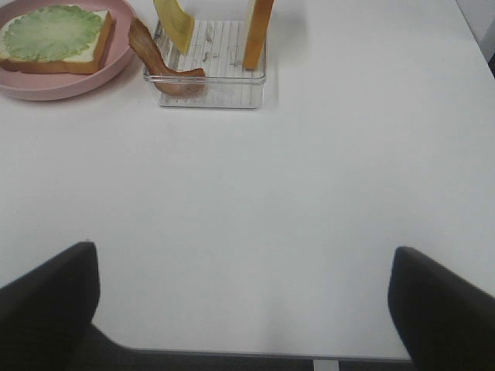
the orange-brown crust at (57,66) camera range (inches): 18.2
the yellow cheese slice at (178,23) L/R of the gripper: left
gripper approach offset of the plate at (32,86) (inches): 14.7
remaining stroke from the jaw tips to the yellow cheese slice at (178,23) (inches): 17.1
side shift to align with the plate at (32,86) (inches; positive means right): -9.8
